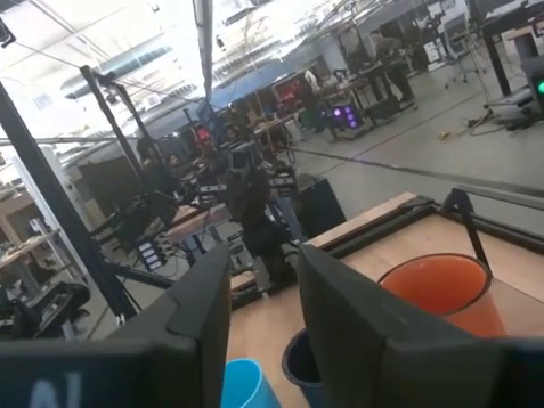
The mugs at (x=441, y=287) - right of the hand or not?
yes

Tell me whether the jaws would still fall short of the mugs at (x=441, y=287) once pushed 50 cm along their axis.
no

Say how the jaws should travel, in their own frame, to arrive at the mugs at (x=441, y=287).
right by 21.9 cm, down by 17.5 cm, forward by 24.9 cm

